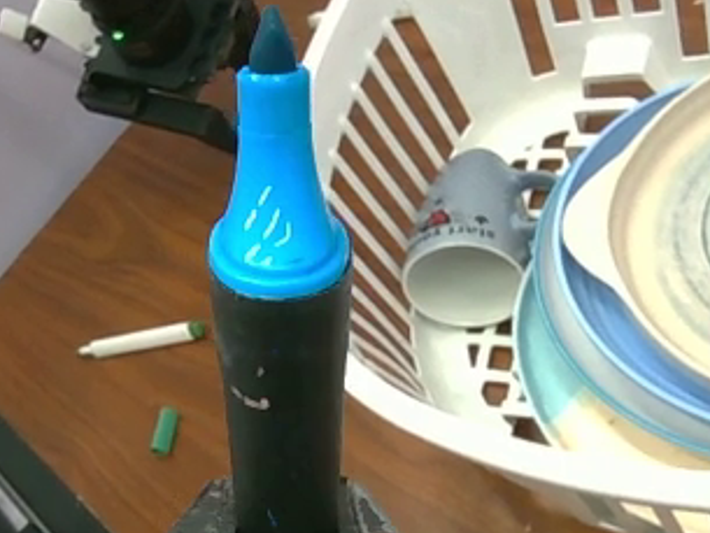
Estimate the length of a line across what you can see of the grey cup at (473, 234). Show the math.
Physical span ≈ 9.7 cm
Opposite edges: (446, 321), (498, 157)
Apparent span = √((498 - 446)² + (321 - 157)²) = 172 px
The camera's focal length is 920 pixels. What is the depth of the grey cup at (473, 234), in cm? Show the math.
Distance from the camera = focal length · physical span / apparent span = 920 · 9.7 / 172 = 51.9 cm
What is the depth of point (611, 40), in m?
0.516
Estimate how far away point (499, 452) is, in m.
0.318
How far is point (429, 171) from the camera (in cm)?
58.2
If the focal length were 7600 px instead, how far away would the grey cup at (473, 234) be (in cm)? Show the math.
Distance from the camera = focal length · physical span / apparent span = 7600 · 9.7 / 172 = 428.6 cm
